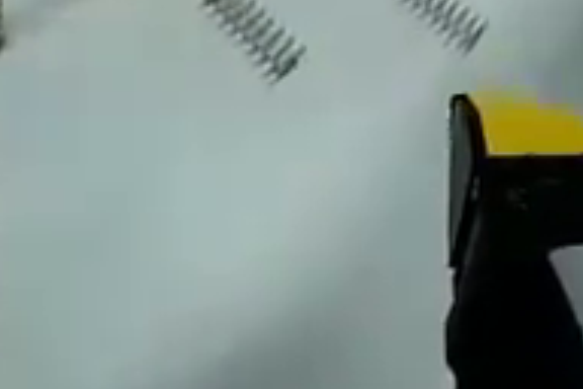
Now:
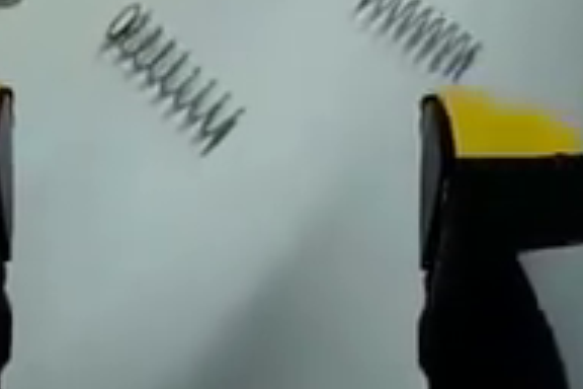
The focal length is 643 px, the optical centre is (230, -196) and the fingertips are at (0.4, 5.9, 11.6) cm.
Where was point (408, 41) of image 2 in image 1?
[431, 20]
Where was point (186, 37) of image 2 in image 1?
[263, 4]
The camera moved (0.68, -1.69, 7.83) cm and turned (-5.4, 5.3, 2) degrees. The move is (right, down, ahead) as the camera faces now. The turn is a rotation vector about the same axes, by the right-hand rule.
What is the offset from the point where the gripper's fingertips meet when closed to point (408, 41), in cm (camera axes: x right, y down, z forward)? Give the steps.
In image 1: (431, 20)
Lens distortion: large, but it mostly cancels out here
Without the rotation = (431, 20) rotated by (5.4, -5.3, -2) degrees = (369, -56)
Parallax in y = -56 - 41 = -97 px
Pixels from centre = -56 - (-196) = 140 px
Depth = (focal length · move down - pixels from centre · move ahead) / parallax = (643 · (-1.69) - 140 · 7.83) / (-97) = (-1086.67 - 1096.2) / (-97) = -2182.87 / (-97) = 22.5 cm
Right of the camera ≈ 6.8 cm
Down from the camera ≈ 9.0 cm
Offset = (right, down, depth) - fingertips = (6.8, 9.0, 22.5) - (0.4, 5.9, 11.6) = (6.4, 3.1, 10.9) cm
Between the fingers? no
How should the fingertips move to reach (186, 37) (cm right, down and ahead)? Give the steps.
In image 1: (263, 4)
Lens distortion: small
Without the rotation = (263, 4) rotated by (5.4, -5.3, -2) degrees = (209, -61)
Parallax in y = -61 - 37 = -98 px
Pixels from centre = -61 - (-196) = 135 px
Depth = (focal length · move down - pixels from centre · move ahead) / parallax = (643 · (-1.69) - 135 · 7.83) / (-98) = (-1086.67 - 1057.05) / (-98) = -2143.72 / (-98) = 21.9 cm
Right of the camera ≈ -1.6 cm
Down from the camera ≈ 8.4 cm
Offset = (right, down, depth) - fingertips = (-1.6, 8.4, 21.9) - (0.4, 5.9, 11.6) = (-2.0, 2.5, 10.3) cm
Between the fingers? no
